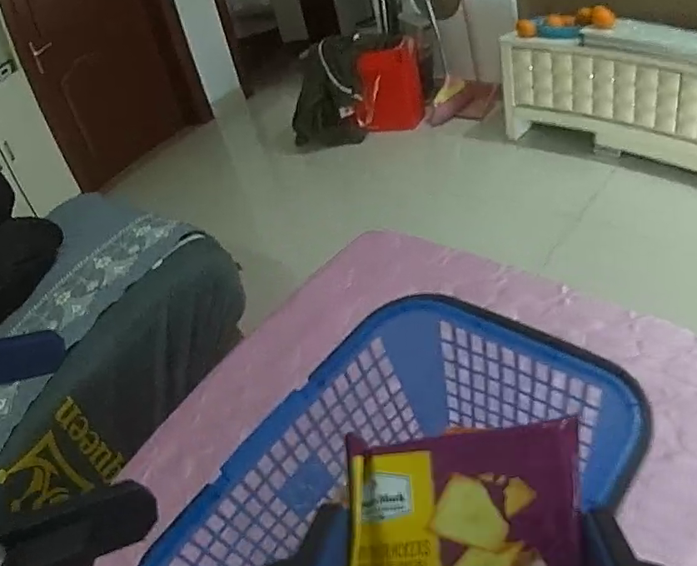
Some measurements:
checking depth order, the spot at 289,180 or the spot at 359,563 nearer the camera?
Answer: The spot at 359,563
Where along the depth axis is the spot at 367,462, counting from the camera?
Answer: 11.6 centimeters
How far is the spot at 224,235 from me, looking through this camera?
Answer: 163.7 centimeters
